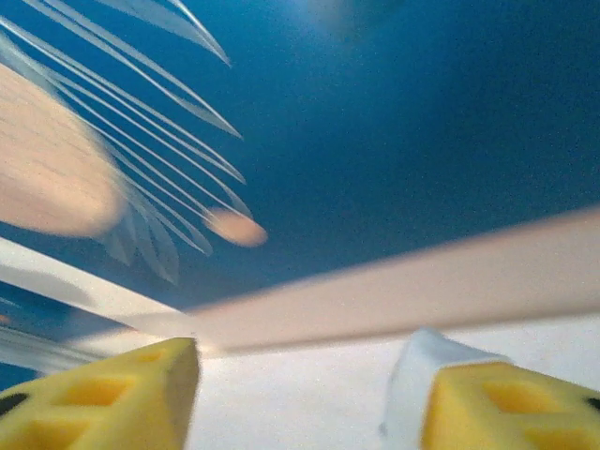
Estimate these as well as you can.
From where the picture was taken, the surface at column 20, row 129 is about 188 mm away.
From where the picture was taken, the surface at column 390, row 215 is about 210 mm away.
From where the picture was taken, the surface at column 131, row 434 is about 61 mm away.
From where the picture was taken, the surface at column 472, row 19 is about 118 mm away.
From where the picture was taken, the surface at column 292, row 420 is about 393 mm away.
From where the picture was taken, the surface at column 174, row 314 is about 411 mm away.
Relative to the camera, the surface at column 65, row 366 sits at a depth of 643 mm.
